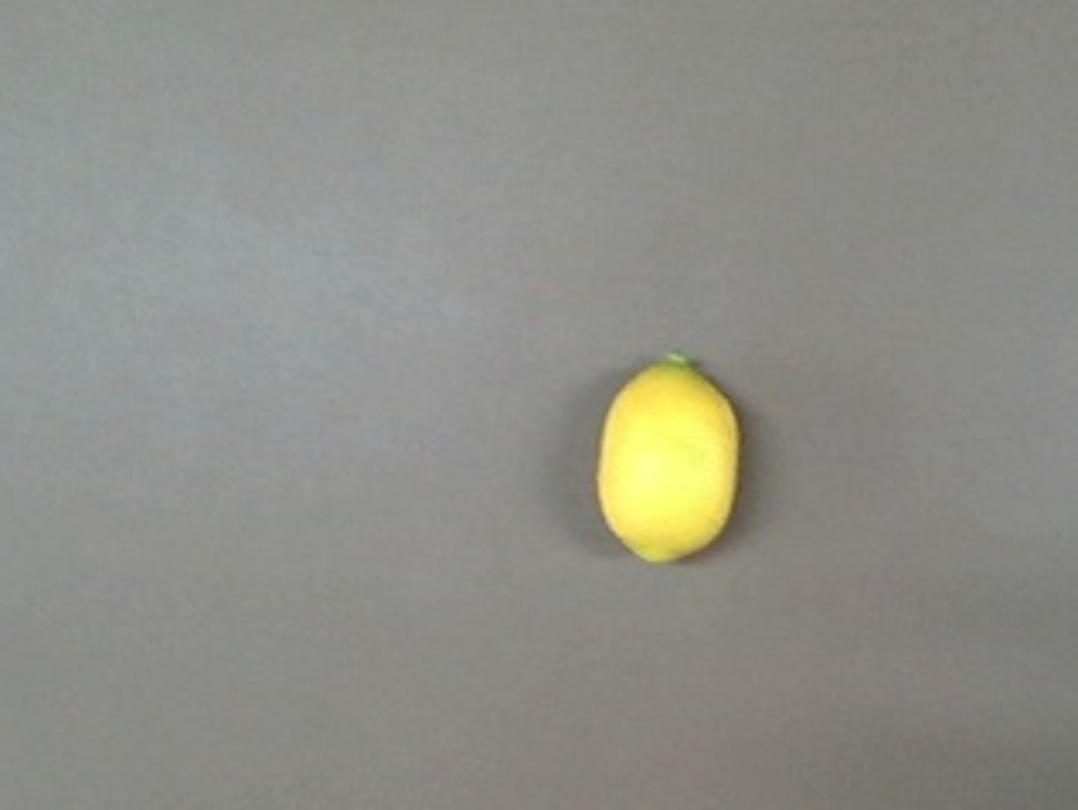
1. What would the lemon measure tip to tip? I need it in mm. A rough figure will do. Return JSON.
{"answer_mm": 90}
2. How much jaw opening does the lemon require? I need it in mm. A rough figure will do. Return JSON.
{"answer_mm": 59}
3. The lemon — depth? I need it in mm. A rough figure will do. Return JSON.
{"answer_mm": 569}
